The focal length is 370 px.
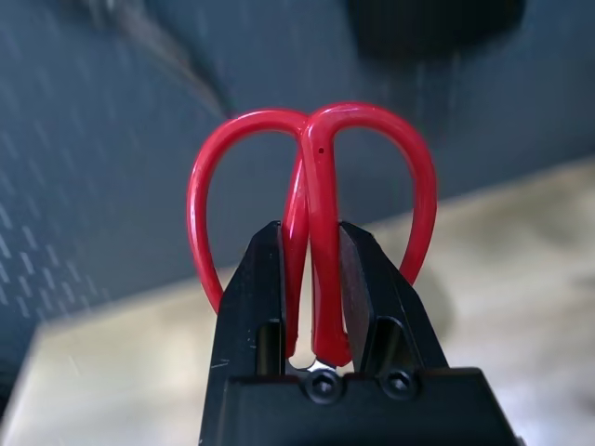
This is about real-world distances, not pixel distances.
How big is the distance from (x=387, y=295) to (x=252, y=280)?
0.112 ft

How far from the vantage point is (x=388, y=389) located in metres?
0.06

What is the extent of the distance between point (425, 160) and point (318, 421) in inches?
3.80

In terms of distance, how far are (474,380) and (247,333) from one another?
1.75 inches

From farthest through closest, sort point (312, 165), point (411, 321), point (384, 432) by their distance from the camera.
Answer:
point (312, 165)
point (411, 321)
point (384, 432)

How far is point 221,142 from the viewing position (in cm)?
13.0

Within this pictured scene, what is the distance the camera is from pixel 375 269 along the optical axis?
0.323 feet

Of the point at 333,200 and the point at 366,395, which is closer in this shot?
the point at 366,395

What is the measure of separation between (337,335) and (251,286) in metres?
0.05

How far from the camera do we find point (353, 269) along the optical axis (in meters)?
0.10

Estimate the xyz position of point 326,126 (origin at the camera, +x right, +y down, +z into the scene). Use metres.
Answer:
(0.009, -0.032, 0.118)

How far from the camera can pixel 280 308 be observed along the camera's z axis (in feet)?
0.28

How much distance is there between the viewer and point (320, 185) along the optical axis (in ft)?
0.39

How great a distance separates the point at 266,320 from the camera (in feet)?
0.27

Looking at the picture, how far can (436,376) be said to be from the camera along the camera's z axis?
0.06m

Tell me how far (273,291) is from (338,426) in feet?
0.14

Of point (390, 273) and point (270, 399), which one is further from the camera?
point (390, 273)

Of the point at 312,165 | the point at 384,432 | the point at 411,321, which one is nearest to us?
the point at 384,432

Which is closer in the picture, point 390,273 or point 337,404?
point 337,404

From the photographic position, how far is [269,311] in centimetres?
8.5

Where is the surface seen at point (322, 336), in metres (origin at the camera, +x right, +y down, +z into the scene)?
(0.009, 0.040, 0.132)

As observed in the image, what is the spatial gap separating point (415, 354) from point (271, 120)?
9.0cm

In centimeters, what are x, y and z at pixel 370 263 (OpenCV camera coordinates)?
(2.0, 1.1, 10.1)
